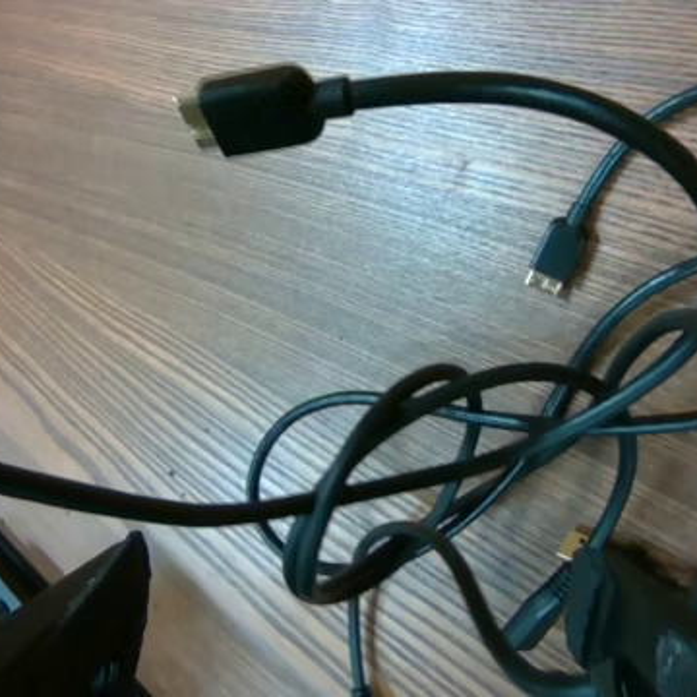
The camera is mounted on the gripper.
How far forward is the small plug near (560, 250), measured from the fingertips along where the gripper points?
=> 15.3 cm
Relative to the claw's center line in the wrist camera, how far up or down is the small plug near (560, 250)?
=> Up: 0.8 cm
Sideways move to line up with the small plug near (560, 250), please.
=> Right: 7.0 cm
